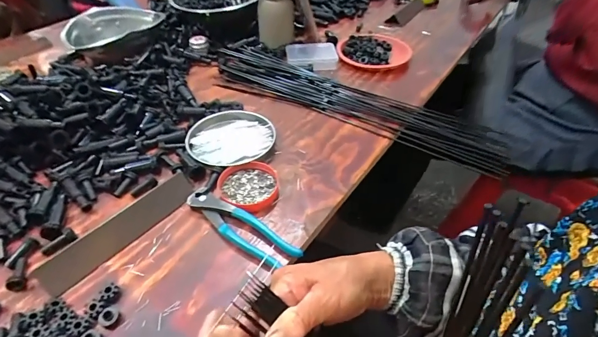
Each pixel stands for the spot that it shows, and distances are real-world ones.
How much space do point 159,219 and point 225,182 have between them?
97 millimetres

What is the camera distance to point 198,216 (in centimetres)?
45.2

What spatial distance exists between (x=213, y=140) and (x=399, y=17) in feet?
1.97

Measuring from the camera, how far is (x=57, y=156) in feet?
1.70

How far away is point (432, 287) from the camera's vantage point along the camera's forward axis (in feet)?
1.08

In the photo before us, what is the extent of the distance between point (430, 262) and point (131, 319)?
300mm

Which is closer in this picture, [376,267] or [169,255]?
[376,267]

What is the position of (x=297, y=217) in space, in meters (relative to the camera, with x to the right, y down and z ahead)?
(-0.002, 0.064, 0.454)

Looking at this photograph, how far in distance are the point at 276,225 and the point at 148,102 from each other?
35.1 centimetres

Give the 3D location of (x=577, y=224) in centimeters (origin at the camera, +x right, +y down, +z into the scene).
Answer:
(20.8, 4.2, 26.3)

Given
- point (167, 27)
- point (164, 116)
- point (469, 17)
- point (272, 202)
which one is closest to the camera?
point (272, 202)

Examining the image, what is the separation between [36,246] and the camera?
418 mm

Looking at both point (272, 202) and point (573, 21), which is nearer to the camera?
point (272, 202)

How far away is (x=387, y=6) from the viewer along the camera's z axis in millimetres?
951

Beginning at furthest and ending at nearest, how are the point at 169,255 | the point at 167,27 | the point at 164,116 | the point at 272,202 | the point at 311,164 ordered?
the point at 167,27
the point at 164,116
the point at 311,164
the point at 272,202
the point at 169,255

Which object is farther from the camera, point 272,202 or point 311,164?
point 311,164

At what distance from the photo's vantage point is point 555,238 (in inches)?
10.97

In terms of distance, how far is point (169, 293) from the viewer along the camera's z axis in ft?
1.24

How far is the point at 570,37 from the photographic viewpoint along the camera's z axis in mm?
587

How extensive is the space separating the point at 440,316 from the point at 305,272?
13.6cm

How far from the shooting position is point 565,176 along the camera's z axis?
0.83 m

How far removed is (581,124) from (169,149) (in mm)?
838

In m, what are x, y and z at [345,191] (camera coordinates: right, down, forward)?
(0.064, 0.032, 0.486)
